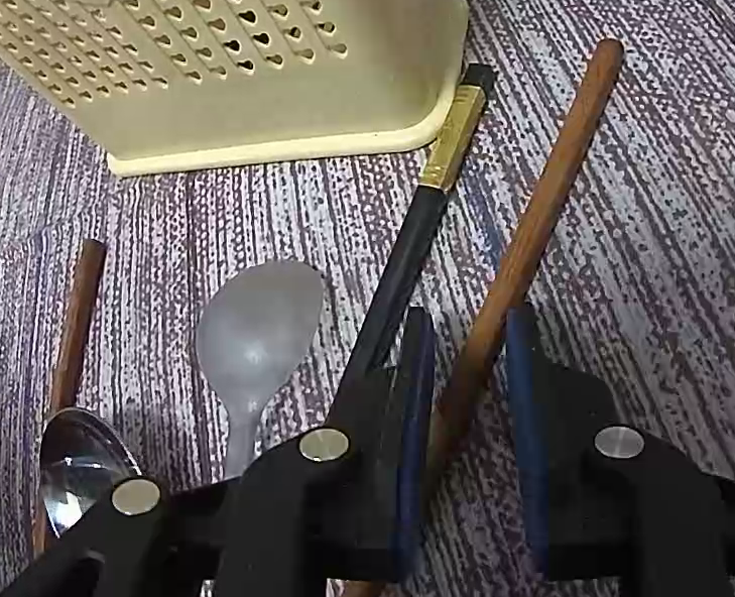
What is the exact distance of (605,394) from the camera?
9.4cm

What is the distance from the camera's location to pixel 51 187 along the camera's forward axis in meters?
0.229

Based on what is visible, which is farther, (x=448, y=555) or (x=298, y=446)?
(x=448, y=555)

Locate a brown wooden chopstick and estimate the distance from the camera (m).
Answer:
(538, 203), 0.137 m

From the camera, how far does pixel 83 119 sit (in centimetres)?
18.6

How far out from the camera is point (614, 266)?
12.7 cm

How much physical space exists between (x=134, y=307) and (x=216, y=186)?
0.045 meters

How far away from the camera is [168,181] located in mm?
198

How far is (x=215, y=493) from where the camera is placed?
0.279 ft

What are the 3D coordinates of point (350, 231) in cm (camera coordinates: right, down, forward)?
(-0.4, -1.7, 16.0)

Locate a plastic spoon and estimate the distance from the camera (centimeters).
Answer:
[257, 334], 15.8 centimeters

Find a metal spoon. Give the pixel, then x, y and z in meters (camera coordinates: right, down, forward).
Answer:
[80,470], at (-0.072, 0.046, 0.140)

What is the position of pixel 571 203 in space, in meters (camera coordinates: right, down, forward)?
(0.047, -0.021, 0.137)

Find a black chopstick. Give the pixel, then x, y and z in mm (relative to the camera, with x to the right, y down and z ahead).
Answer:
(407,243), at (10, -13, 147)

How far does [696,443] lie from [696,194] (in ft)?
0.186

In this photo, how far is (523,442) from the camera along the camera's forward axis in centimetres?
8.8

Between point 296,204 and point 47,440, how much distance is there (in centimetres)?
9.7

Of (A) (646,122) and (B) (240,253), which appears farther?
(B) (240,253)

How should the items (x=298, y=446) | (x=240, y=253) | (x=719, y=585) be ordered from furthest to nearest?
(x=240, y=253), (x=298, y=446), (x=719, y=585)

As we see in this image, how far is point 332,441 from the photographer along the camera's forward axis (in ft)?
0.286
